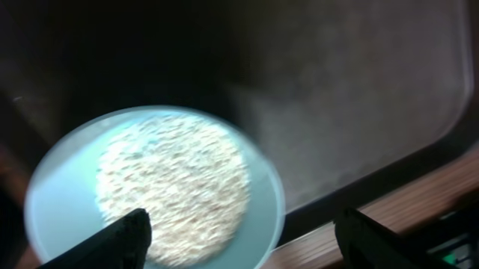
The straight-line distance between the gripper tips and the mint-green bowl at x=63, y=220 is 9.3 cm.
